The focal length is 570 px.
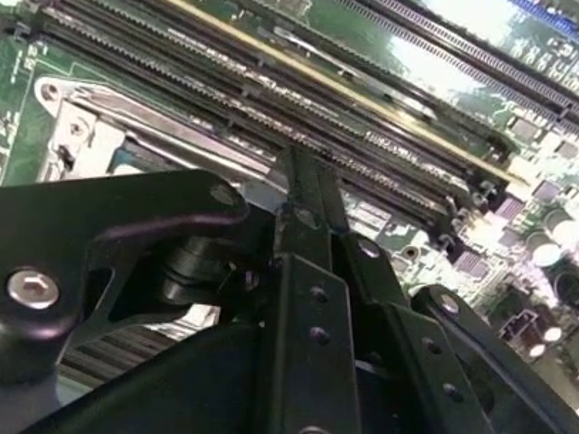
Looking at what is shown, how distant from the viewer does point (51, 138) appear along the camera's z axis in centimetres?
17.4

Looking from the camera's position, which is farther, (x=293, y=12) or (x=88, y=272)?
(x=293, y=12)

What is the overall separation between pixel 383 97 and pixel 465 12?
0.031m

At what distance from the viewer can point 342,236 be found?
135mm

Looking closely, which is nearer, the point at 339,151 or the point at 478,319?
the point at 478,319

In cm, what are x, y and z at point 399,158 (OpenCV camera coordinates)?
(3.3, -1.8, 17.5)

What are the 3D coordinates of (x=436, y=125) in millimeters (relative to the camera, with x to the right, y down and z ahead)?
(43, -27, 167)

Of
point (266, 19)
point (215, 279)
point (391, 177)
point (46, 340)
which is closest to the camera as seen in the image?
point (46, 340)

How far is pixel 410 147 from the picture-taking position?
17.2 cm

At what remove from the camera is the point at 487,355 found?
11.3cm

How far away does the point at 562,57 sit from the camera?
0.524ft

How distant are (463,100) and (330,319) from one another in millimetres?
101

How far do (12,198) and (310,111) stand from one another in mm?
102

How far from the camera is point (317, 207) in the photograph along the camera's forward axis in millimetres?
139

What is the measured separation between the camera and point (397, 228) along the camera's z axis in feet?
0.622

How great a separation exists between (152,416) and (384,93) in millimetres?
120

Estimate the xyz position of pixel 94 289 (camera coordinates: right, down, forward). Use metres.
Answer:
(-0.033, 0.012, 0.093)

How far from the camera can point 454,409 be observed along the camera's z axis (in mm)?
84

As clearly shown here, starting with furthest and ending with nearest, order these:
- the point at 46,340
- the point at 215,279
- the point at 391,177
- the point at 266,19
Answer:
the point at 391,177 → the point at 266,19 → the point at 215,279 → the point at 46,340

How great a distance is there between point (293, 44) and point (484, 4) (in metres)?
0.053

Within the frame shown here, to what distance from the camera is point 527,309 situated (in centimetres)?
19.0

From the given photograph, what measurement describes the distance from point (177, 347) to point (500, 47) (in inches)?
5.00

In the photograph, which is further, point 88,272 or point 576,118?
point 576,118
